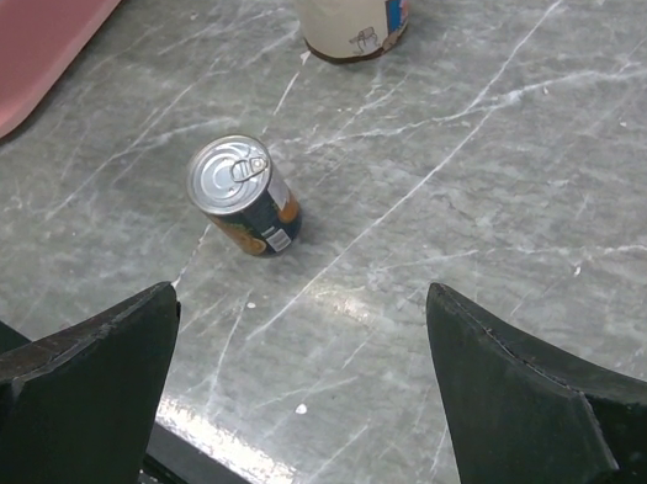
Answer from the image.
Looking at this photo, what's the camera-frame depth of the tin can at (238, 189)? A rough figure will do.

15 inches

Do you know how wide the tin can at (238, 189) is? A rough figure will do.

3 inches

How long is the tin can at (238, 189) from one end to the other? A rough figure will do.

5 inches

